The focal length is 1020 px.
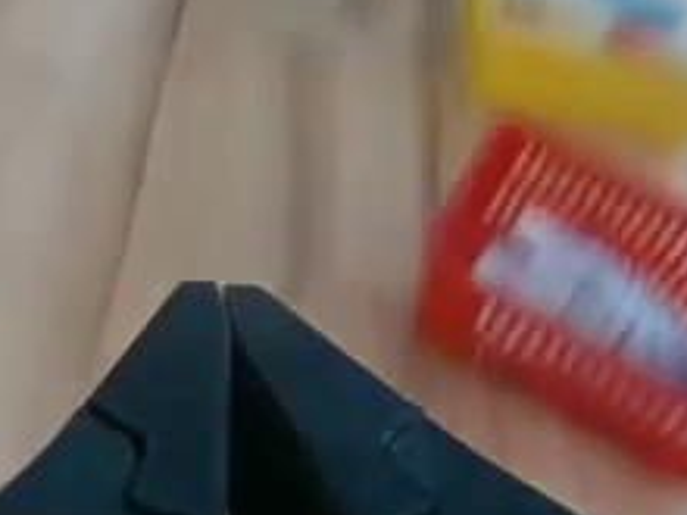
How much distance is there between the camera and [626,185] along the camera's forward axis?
472mm

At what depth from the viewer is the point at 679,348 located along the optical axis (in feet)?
1.59

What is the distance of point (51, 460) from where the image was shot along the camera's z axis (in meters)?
0.07

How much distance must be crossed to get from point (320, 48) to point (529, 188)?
0.16 m

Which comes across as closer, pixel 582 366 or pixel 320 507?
pixel 320 507

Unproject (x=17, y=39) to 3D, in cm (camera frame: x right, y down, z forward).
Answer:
(-16.9, -11.3, 49.9)

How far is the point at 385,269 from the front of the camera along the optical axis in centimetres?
47.7

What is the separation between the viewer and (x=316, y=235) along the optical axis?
0.48 m

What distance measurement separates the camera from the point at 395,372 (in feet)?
1.44

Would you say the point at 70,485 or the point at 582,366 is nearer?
the point at 70,485

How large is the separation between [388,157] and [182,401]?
0.46 meters

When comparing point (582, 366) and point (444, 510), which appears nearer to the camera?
point (444, 510)

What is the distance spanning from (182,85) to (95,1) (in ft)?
0.26

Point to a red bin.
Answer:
(616, 326)

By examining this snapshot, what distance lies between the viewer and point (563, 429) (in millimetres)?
450

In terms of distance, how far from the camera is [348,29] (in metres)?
0.59

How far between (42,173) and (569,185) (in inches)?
9.33

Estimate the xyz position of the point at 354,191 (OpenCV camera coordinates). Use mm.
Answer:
(3, -33, 504)
